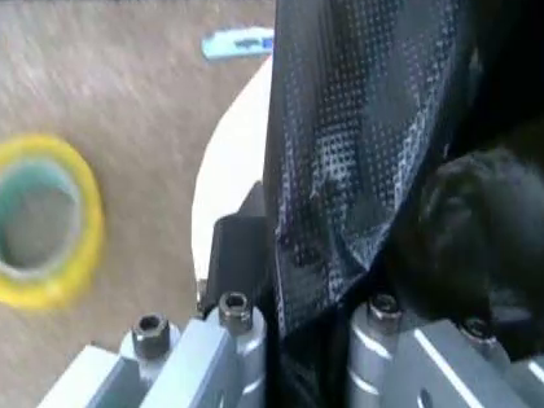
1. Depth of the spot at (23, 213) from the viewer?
41.0 centimetres.
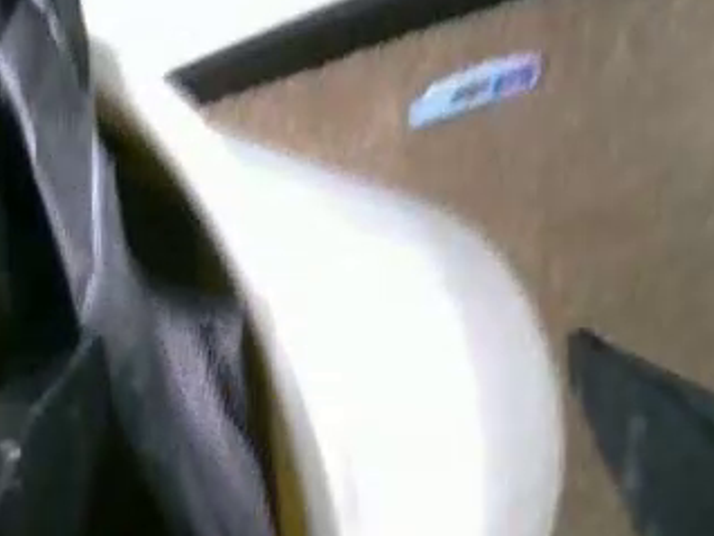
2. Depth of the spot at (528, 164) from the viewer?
57.4 centimetres.
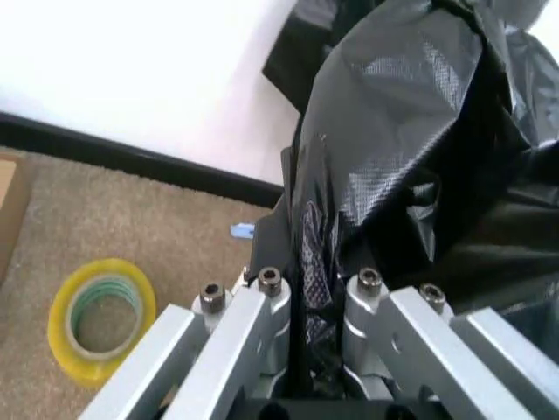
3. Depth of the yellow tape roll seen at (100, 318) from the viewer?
40.7 centimetres.
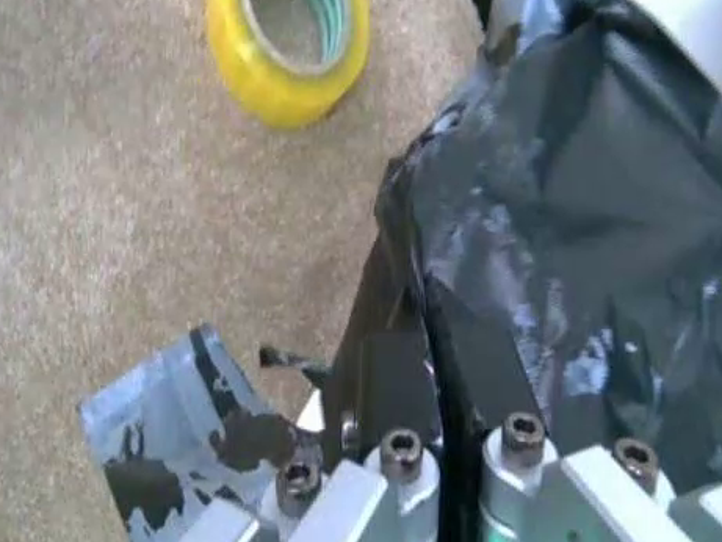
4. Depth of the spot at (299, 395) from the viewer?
40.5 centimetres.
